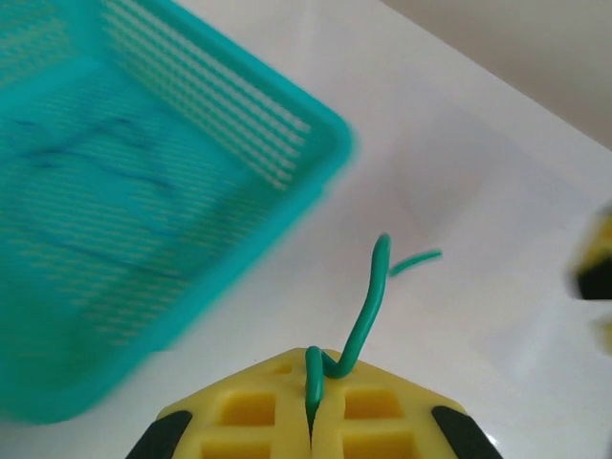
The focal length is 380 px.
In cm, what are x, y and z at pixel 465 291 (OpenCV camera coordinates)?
(14.8, 5.8, 34.9)

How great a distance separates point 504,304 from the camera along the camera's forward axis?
349 millimetres

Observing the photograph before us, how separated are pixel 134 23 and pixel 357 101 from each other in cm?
25.0

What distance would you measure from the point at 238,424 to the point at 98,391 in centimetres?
13.4

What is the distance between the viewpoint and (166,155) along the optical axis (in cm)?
36.1

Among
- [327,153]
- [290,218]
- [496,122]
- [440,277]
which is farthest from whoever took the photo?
[496,122]

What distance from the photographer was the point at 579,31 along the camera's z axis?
503 millimetres

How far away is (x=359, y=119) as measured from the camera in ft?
1.445

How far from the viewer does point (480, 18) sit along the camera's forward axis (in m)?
0.573

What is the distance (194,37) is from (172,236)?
16.9 cm

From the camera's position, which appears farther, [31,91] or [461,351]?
[31,91]

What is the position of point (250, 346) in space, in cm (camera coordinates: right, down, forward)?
(-4.4, 9.1, 29.0)

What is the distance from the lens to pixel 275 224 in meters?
0.227

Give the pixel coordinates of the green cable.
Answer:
(368, 306)

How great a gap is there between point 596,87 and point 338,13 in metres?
0.380

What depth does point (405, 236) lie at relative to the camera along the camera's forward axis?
1.209 feet

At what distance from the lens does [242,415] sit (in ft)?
0.240

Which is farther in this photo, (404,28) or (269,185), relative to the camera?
(404,28)
